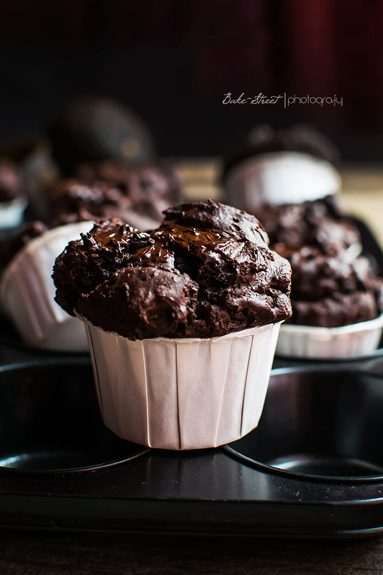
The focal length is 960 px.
<question>What is the depth value of the blurred muffin in background at (115, 194)? Reply in plain English.</question>
<answer>I'd say 53.7 cm.</answer>
<question>Report the depth value at the white paper baking cup at (182, 386). Reply in plain English.</question>
<answer>Roughly 31.8 cm from the viewpoint.</answer>
<question>Find the distance between the white paper baking cup at (182, 386) and the surface at (88, 137). Reply in plain English.</question>
<answer>Around 43.5 cm, point to point.</answer>
<question>distance from the blurred muffin in background at (115, 194) to the chocolate muffin at (176, 275)? Reply in plain English.</question>
<answer>Estimated: 24.1 cm.</answer>
<question>what depth is the chocolate muffin at (176, 275) at
Reply in plain English.</question>
<answer>The chocolate muffin at (176, 275) sits about 30.4 cm away.</answer>
<question>Is the surface at (78, 432) more remote from the camera than the surface at (33, 210)? Write 1 for yes and 0 for no.</question>
<answer>0</answer>
<question>Straight-line distance, the surface at (121, 155) to the surface at (33, 210)? Reply in plain English.</question>
<answer>Around 7.8 cm, point to point.</answer>
